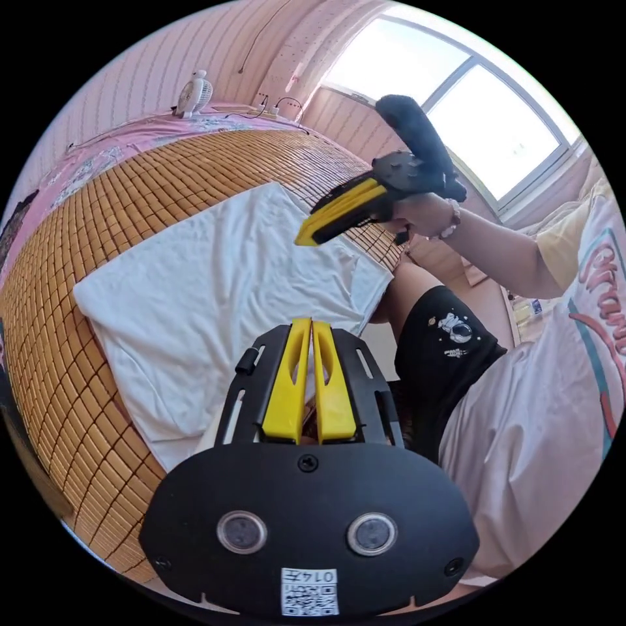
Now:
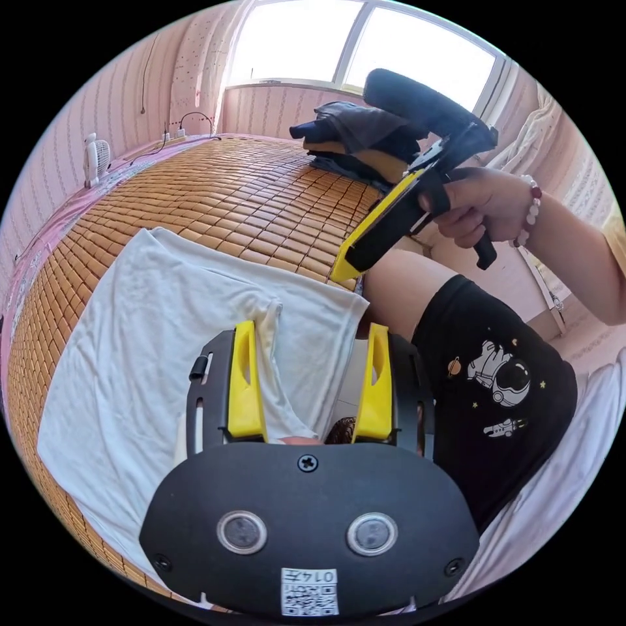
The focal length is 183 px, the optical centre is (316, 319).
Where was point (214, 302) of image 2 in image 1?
[328, 248]
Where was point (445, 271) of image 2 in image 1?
[435, 282]
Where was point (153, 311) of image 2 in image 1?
[292, 235]
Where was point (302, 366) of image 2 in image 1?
[364, 293]
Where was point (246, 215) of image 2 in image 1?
hidden
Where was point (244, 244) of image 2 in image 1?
hidden
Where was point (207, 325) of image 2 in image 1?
[325, 256]
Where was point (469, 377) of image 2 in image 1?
[439, 327]
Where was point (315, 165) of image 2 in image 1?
hidden
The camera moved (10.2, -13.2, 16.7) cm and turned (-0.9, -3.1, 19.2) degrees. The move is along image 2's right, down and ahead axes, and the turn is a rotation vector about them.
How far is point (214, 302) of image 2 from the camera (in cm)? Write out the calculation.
Same point in image 1: (328, 248)
Lens distortion: too large to triangulate
Estimated depth ≈ 17.8 cm
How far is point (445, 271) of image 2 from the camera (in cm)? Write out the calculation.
Same point in image 1: (435, 282)
Lens distortion: too large to triangulate
Estimated depth ≈ 20.6 cm
